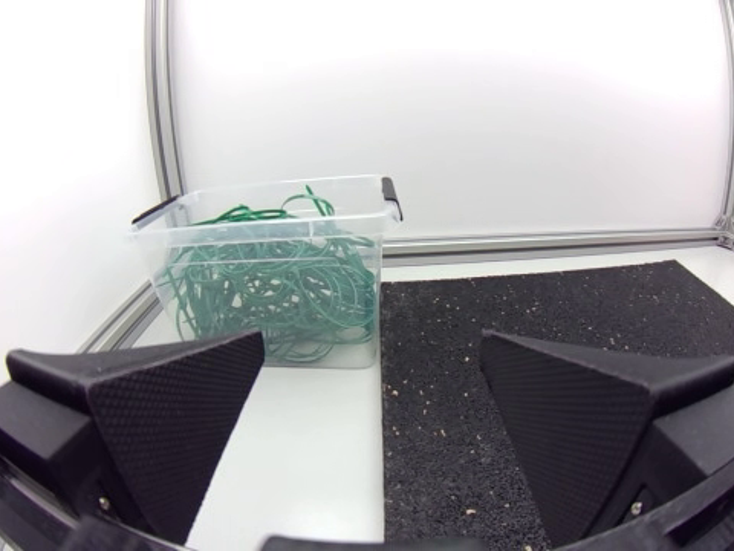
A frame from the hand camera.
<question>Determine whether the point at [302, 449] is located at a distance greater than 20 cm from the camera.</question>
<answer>Yes</answer>
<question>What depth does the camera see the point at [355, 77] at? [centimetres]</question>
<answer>50.5 cm from the camera.</answer>
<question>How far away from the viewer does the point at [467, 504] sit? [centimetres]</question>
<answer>It's 20.5 cm away.</answer>
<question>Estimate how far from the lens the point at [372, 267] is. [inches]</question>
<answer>11.9 in from the camera.</answer>
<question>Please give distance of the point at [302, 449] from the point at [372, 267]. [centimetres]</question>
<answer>About 17.4 cm.</answer>
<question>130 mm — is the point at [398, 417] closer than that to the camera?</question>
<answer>No</answer>
